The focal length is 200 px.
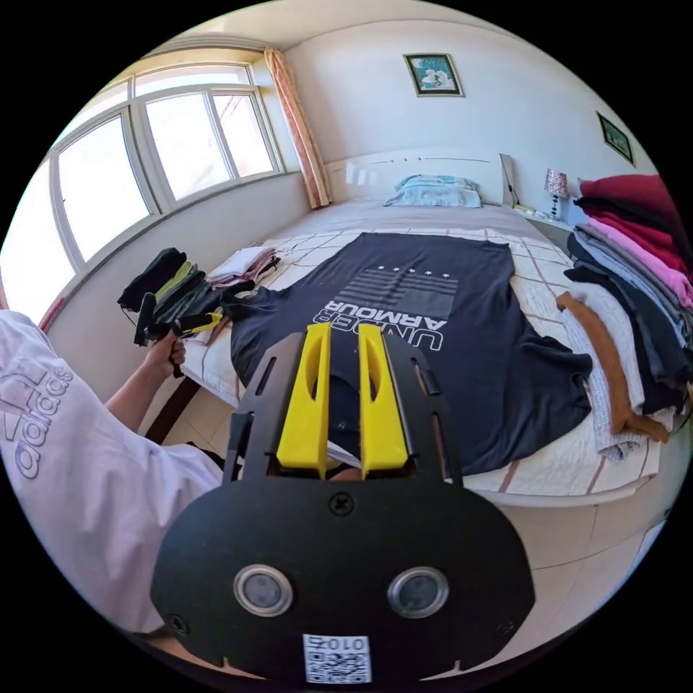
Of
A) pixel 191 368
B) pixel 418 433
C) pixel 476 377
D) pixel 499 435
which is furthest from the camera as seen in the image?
pixel 191 368

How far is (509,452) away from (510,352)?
16.8 centimetres

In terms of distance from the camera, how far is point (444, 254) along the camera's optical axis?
583 millimetres

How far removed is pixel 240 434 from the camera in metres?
0.07

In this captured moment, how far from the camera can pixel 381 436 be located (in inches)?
2.59

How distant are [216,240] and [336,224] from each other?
2.804 ft

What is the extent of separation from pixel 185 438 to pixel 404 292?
4.851 feet

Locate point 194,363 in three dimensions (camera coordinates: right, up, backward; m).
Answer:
(-0.477, -0.034, -0.526)

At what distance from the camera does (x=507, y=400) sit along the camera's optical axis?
234 millimetres

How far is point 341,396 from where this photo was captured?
1.053 feet

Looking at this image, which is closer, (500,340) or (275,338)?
(500,340)

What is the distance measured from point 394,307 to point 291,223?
1.72 m

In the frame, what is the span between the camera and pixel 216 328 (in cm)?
52.9

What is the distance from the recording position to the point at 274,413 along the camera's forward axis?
71 mm

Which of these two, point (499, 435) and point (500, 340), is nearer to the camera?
point (499, 435)

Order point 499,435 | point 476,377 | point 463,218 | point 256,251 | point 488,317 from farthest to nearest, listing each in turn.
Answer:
point 463,218, point 256,251, point 488,317, point 476,377, point 499,435

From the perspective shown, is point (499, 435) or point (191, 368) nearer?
point (499, 435)

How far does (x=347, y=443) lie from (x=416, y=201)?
1.79 meters

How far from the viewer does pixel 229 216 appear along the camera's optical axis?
1.15 metres

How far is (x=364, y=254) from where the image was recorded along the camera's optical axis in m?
0.68

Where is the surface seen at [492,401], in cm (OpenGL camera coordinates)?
(21.2, -7.0, -24.4)

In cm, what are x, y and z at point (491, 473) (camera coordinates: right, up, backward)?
(20.7, -17.2, -21.3)

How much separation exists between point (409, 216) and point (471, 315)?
100.2 cm
